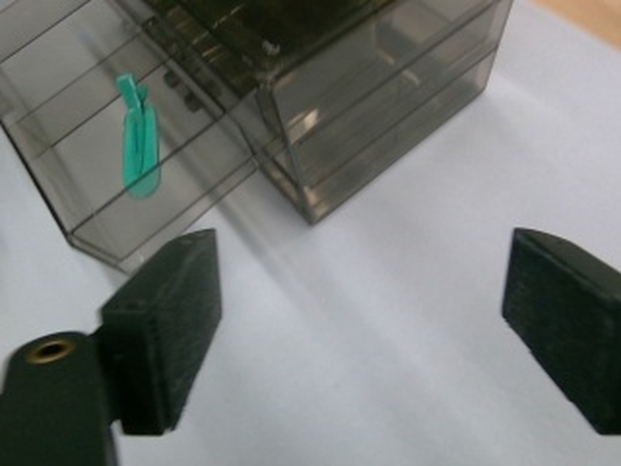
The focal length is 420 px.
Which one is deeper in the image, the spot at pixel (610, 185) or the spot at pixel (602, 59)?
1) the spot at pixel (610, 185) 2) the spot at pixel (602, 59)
2) the spot at pixel (602, 59)

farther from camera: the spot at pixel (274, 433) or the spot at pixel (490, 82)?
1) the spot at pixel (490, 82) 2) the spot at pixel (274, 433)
1) the spot at pixel (490, 82)

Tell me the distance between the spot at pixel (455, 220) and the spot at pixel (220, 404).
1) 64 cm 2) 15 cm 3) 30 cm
2) 15 cm

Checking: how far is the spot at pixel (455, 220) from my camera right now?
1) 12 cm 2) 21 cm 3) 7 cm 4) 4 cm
2) 21 cm

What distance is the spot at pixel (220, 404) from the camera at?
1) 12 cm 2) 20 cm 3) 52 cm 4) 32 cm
2) 20 cm

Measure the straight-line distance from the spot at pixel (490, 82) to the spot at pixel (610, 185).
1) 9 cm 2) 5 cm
1) 9 cm

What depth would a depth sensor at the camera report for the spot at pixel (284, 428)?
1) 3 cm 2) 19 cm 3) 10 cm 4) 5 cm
2) 19 cm

